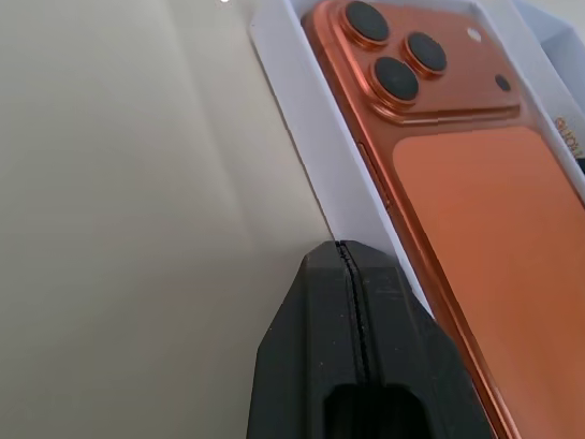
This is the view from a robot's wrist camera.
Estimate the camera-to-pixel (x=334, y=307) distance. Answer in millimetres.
66
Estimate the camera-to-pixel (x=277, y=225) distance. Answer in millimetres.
103
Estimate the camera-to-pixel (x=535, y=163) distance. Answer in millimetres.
127
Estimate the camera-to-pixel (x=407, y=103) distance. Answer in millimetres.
109
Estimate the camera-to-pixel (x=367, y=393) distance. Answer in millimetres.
57
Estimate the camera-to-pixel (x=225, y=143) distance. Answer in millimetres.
106
